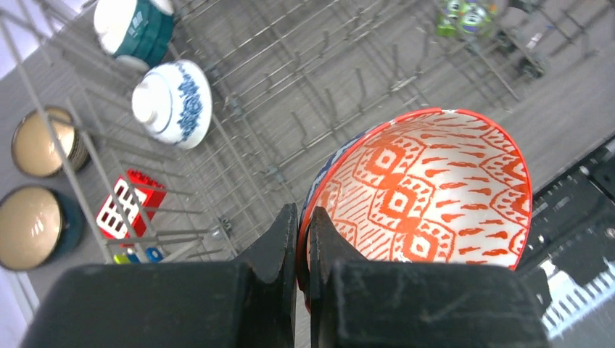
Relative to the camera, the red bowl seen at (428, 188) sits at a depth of 18.1 cm.
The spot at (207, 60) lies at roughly 50.3 cm from the camera.
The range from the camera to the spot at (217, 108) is 49.1 cm.
